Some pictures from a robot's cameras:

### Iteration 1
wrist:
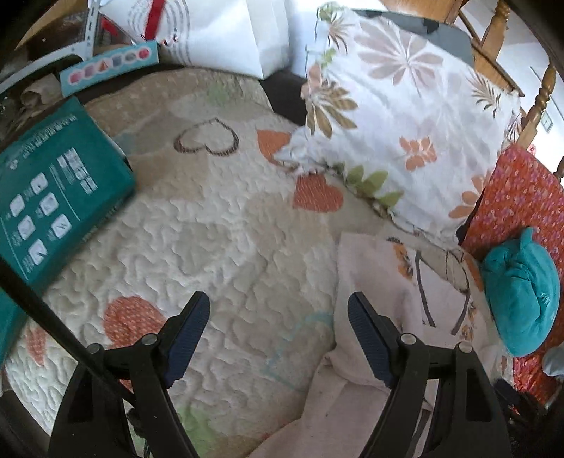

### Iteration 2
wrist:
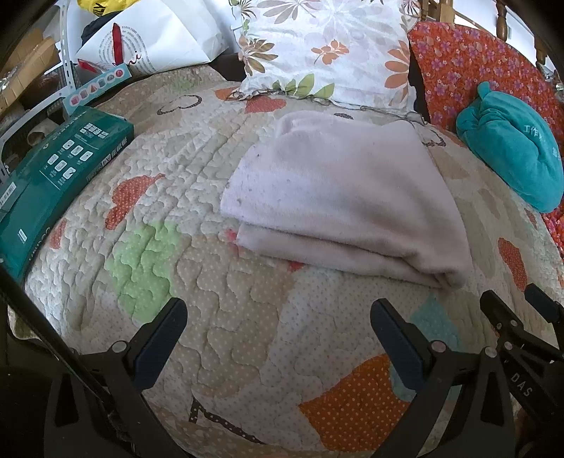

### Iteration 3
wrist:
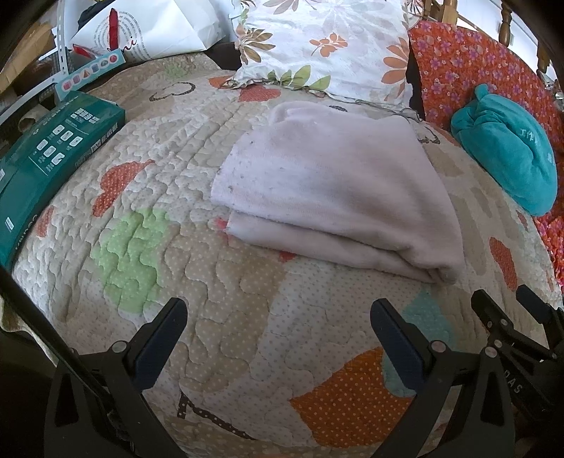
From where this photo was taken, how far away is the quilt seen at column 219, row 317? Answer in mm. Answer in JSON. {"result_mm": 139}
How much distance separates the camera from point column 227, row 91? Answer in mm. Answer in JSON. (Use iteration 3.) {"result_mm": 359}
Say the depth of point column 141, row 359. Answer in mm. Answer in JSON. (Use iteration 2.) {"result_mm": 58}
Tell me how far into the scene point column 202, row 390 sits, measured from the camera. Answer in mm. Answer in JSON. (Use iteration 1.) {"result_mm": 147}
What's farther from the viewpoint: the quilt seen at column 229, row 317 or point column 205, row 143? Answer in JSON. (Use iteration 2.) {"result": "point column 205, row 143"}
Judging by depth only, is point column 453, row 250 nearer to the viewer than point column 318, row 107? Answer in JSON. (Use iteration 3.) {"result": true}
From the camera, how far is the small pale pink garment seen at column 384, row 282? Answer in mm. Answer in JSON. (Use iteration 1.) {"result_mm": 266}
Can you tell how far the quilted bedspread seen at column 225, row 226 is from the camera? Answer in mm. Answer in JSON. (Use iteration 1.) {"result_mm": 250}
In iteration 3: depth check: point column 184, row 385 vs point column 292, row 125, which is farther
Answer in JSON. {"result": "point column 292, row 125"}
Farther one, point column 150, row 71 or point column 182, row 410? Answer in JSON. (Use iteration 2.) {"result": "point column 150, row 71"}
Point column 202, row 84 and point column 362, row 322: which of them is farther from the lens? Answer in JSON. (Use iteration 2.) {"result": "point column 202, row 84"}
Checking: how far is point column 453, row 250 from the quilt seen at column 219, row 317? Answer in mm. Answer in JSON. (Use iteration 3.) {"result_mm": 188}
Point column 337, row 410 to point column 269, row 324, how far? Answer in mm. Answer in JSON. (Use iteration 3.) {"result_mm": 80}
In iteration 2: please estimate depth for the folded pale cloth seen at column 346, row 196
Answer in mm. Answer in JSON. {"result_mm": 167}
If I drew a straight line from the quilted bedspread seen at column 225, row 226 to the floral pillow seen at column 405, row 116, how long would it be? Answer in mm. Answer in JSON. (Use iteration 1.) {"result_mm": 341}
